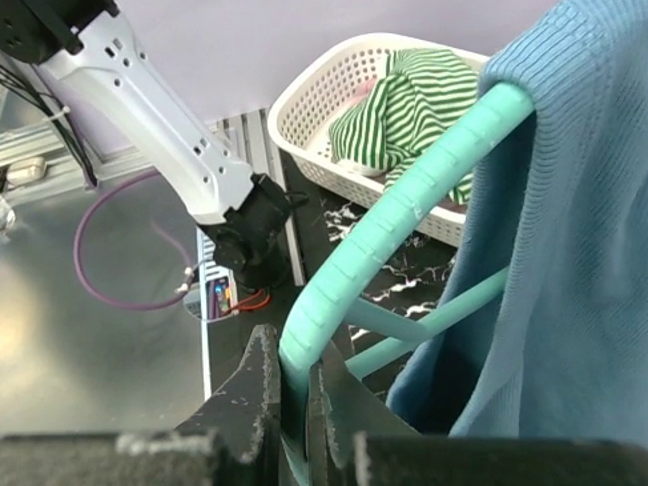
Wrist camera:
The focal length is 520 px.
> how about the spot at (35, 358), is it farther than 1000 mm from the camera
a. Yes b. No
b
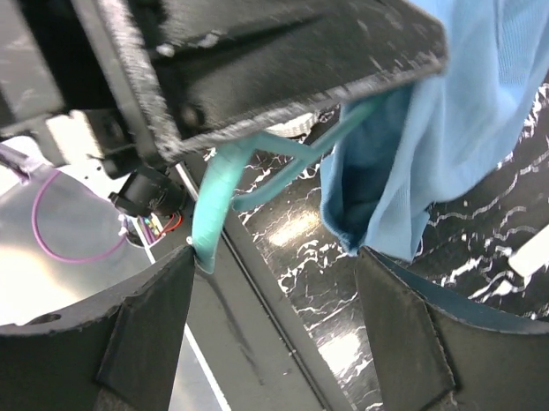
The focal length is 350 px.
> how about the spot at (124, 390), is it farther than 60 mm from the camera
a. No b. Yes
b
